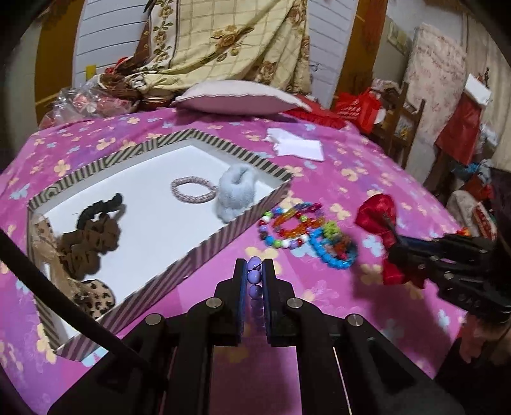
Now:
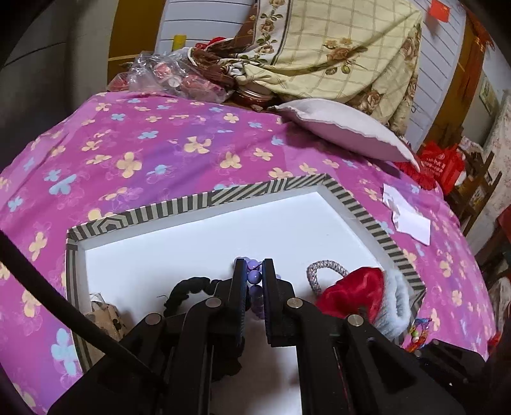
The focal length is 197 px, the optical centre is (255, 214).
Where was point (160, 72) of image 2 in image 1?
[78, 102]
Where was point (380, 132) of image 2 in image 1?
[255, 89]
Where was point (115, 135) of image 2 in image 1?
[51, 157]
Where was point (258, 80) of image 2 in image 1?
[156, 85]
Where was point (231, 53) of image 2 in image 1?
[134, 69]
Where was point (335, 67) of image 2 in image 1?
[225, 53]
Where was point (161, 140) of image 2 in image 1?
[81, 148]
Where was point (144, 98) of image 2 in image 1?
[68, 127]
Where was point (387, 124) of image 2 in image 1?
[289, 87]
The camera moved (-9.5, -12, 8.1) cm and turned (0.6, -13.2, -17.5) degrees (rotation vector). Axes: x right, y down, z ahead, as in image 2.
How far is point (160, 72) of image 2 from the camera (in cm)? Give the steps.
Same point in image 1: (78, 102)
Lens distortion: too large to triangulate
Estimated depth ~ 54.2 cm
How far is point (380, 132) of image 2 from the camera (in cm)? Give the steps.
Same point in image 1: (255, 89)
Lens distortion: too large to triangulate
Estimated depth ~ 39.7 cm
